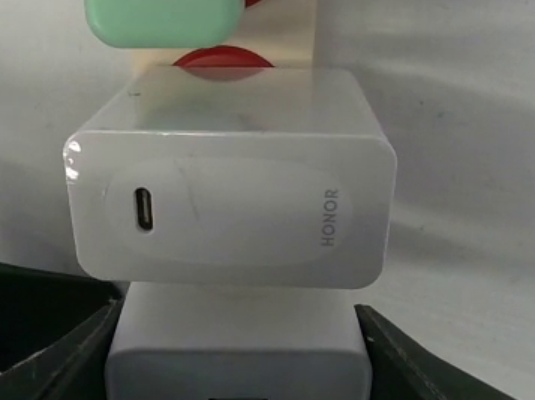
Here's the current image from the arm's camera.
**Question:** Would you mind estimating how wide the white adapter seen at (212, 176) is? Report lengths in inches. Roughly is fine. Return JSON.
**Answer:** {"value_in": 2}

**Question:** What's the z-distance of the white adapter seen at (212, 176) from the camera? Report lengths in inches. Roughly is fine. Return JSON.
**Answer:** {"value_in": 4}

